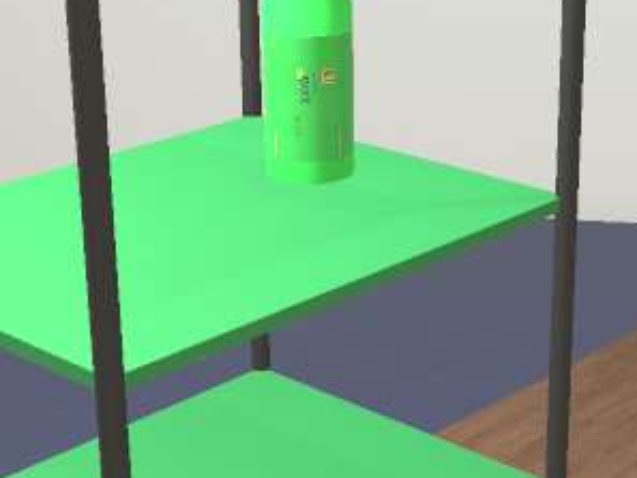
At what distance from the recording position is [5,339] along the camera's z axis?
0.811 meters

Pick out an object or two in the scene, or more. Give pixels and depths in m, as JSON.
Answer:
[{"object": "bottle", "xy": [307, 63], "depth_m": 1.000}]

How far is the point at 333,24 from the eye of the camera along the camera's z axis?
99.7cm

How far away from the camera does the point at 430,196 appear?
100.1cm

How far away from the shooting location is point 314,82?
1.004 meters

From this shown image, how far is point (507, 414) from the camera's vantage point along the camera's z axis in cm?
164.8
